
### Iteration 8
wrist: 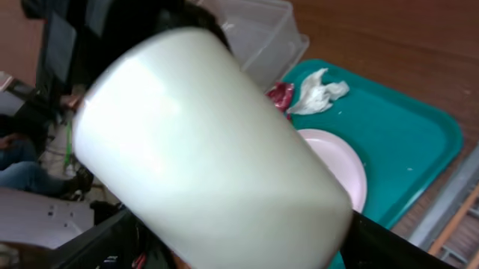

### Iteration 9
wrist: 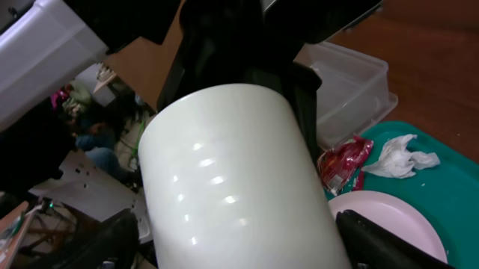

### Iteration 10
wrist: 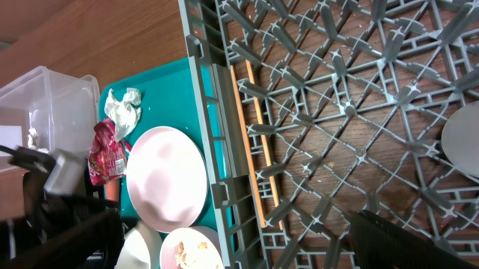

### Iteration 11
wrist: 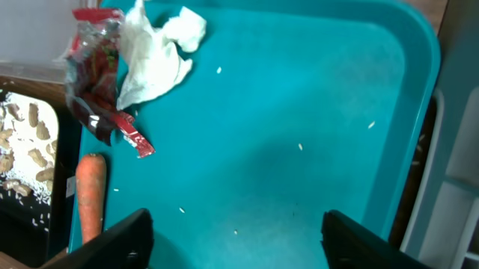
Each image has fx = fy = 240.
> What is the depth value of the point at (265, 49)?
about 20.7 cm
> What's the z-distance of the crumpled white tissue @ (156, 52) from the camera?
about 20.5 cm
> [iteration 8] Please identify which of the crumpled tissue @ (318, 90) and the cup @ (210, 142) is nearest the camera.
the cup
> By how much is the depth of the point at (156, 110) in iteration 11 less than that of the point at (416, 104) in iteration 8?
11.0 cm
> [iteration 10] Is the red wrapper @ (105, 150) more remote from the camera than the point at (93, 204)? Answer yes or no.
yes
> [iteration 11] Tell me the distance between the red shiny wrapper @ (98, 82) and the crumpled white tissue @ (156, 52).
about 6.0 cm
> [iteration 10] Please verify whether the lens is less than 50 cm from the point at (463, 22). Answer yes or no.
yes
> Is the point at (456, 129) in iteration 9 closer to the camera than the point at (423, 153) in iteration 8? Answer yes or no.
no
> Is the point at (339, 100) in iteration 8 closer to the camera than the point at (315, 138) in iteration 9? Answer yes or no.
no
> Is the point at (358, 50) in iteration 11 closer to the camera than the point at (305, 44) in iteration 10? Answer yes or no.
yes
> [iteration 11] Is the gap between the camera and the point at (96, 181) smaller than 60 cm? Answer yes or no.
yes
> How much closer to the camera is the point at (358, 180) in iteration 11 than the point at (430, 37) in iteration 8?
20.2 cm
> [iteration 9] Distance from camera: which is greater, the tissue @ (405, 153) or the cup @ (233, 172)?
the tissue
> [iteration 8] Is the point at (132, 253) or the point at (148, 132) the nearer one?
the point at (148, 132)
